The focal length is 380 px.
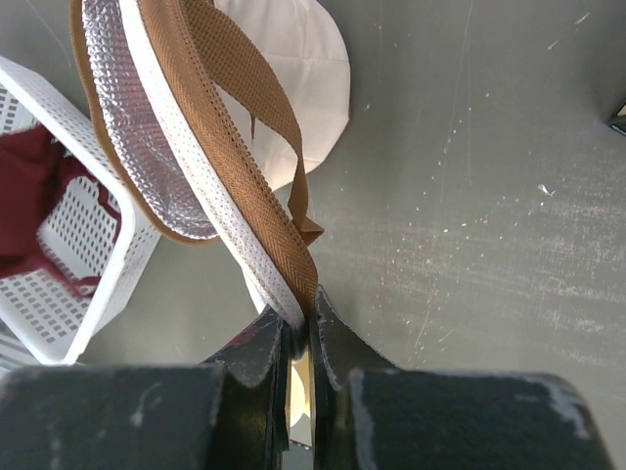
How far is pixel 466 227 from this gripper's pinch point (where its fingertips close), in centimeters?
22.8

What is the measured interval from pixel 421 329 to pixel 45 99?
461 mm

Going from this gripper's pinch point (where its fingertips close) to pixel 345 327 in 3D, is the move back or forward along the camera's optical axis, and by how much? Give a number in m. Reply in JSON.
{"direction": "back", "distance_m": 0.049}

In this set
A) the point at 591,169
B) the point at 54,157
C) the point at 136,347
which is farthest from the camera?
the point at 136,347

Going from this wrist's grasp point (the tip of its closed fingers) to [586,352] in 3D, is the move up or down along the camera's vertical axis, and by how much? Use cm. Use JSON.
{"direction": "down", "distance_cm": 7.3}

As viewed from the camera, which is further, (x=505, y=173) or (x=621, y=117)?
(x=505, y=173)

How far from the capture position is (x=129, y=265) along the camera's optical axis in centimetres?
42.7

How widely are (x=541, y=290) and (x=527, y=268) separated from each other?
21mm

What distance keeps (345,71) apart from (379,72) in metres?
0.029

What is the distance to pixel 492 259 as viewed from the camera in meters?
0.326

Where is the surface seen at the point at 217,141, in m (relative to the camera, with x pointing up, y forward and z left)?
(0.022, 0.089, 0.022)

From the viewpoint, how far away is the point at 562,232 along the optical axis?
30.1 cm

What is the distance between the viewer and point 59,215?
0.536m

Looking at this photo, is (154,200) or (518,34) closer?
(154,200)

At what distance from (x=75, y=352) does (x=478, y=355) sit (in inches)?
16.45

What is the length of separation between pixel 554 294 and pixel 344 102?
0.240 meters

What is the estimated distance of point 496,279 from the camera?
1.075 feet

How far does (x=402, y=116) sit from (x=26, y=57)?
0.513 meters

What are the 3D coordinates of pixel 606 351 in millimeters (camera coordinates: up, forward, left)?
(-90, 304, -236)

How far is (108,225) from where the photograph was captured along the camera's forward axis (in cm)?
49.9

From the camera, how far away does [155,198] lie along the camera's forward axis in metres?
0.167

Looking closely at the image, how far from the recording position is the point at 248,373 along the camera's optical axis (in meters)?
0.069

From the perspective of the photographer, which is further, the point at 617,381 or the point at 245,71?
the point at 617,381

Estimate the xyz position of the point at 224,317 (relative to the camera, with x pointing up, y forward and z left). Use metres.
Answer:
(-0.095, 0.458, 0.106)

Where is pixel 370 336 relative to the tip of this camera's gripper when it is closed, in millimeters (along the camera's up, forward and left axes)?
(-78, 237, -61)

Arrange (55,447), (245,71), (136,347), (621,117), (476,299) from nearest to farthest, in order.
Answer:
(55,447), (245,71), (621,117), (476,299), (136,347)

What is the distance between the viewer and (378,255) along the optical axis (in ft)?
1.201
